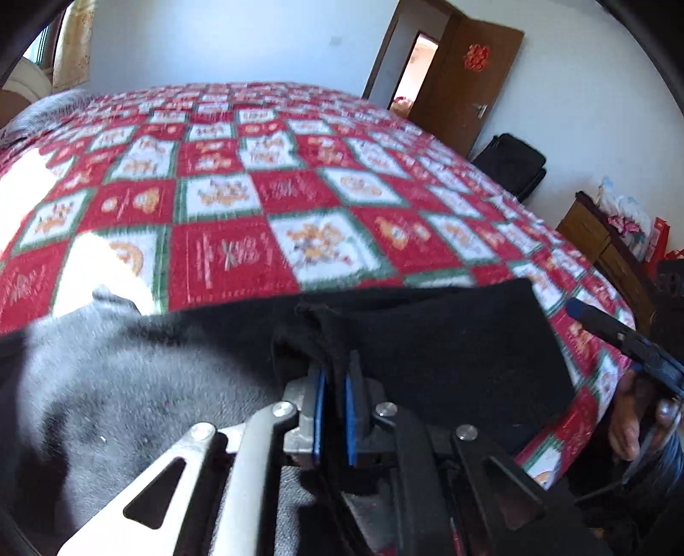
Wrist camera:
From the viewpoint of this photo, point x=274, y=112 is 44.8 cm away.
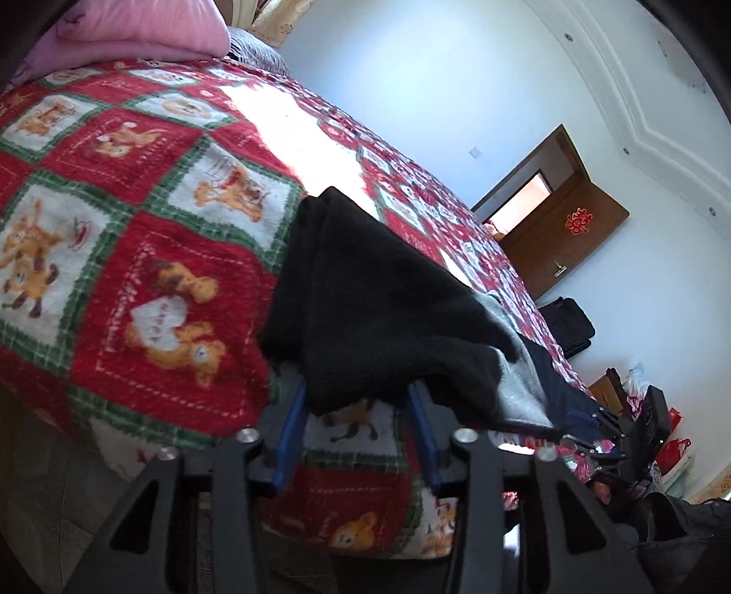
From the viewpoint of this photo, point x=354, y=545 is 10.5 cm away.
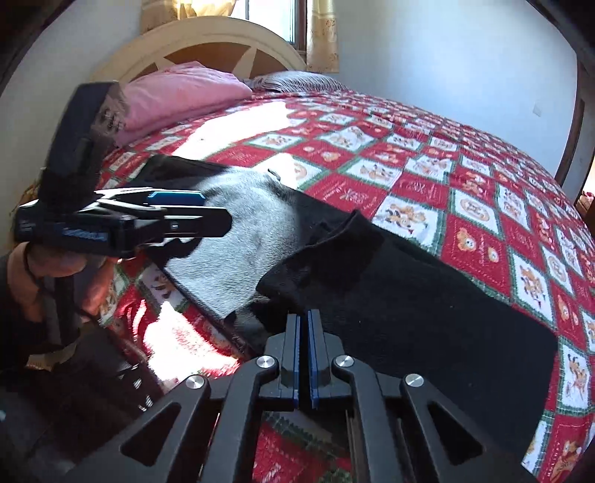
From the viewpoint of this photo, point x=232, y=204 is 22.5 cm away.
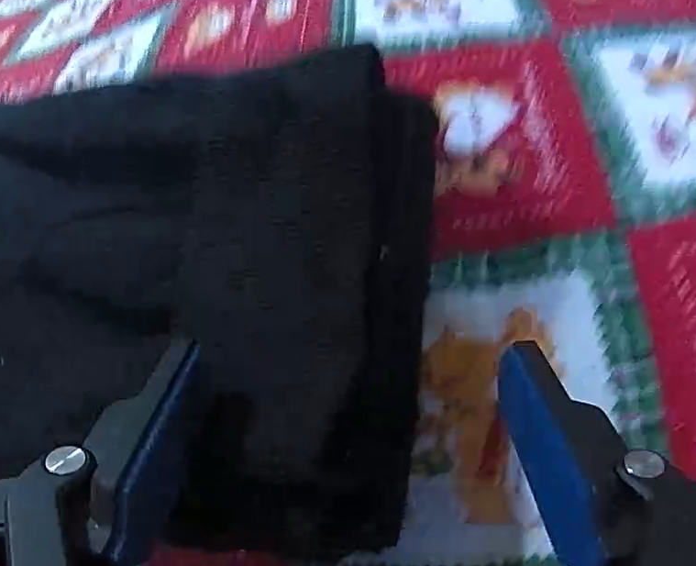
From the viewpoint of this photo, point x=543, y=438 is 9.0 cm away.
